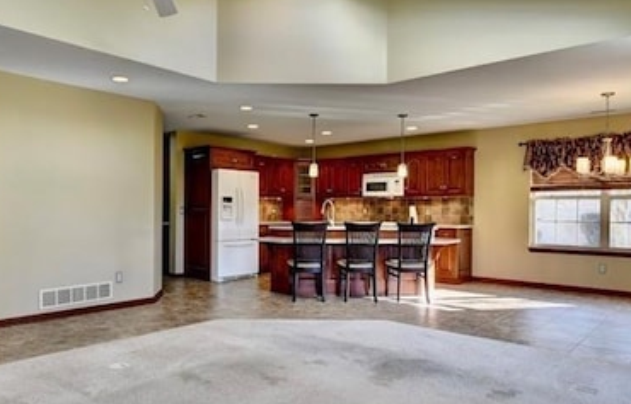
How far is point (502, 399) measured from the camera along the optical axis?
331cm

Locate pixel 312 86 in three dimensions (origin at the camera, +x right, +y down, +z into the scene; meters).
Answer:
(-0.05, -1.25, 5.59)

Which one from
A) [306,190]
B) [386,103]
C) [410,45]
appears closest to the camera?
[410,45]

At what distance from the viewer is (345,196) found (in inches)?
418

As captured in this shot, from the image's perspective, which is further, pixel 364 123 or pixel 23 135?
pixel 364 123

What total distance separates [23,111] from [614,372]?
568 cm

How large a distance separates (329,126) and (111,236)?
4262 millimetres

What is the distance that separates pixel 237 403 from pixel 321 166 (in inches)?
324

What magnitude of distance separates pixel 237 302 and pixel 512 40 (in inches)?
163

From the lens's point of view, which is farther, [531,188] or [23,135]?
[531,188]

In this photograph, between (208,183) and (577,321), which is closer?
(577,321)

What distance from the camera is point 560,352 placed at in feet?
14.9

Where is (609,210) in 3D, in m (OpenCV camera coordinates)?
(4.25, 0.14, 8.06)

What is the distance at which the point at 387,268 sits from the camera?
730cm

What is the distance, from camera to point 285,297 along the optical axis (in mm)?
6854

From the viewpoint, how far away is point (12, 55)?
165 inches

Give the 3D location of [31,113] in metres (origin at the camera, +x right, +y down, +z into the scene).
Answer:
(-2.95, -0.92, 4.96)

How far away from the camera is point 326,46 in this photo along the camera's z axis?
543 centimetres

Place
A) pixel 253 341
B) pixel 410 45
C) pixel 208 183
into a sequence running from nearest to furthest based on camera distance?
pixel 253 341, pixel 410 45, pixel 208 183

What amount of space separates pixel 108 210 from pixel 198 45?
2.21 meters

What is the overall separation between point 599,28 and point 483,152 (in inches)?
180

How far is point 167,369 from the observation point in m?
3.59

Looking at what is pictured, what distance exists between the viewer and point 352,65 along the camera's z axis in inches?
216
